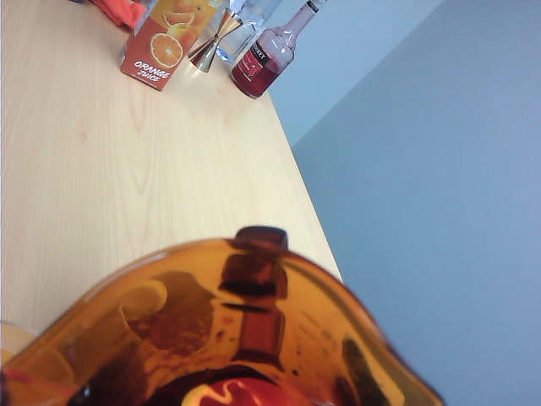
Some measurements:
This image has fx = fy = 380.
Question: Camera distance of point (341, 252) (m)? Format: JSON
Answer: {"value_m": 2.03}

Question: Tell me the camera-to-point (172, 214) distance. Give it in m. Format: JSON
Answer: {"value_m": 0.49}

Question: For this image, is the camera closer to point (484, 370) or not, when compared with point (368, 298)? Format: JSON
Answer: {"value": true}

